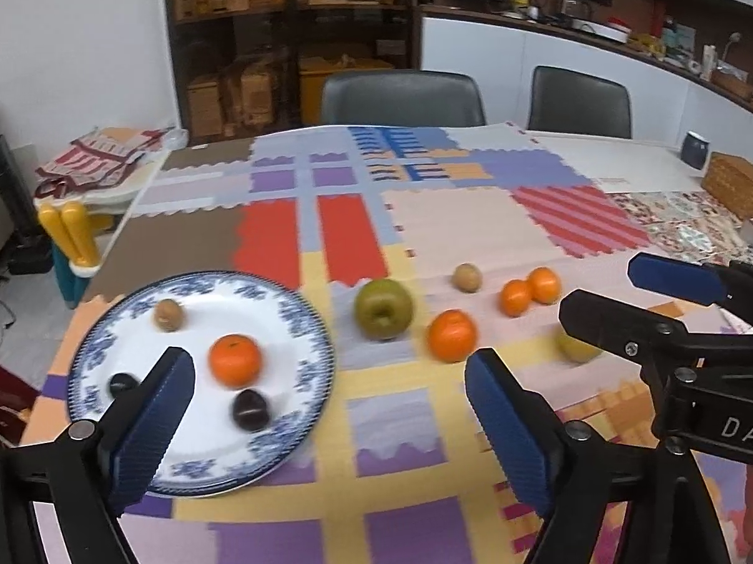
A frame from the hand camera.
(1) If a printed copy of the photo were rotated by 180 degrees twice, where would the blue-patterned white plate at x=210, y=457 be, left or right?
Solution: left
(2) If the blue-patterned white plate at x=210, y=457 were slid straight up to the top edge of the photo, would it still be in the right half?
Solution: no
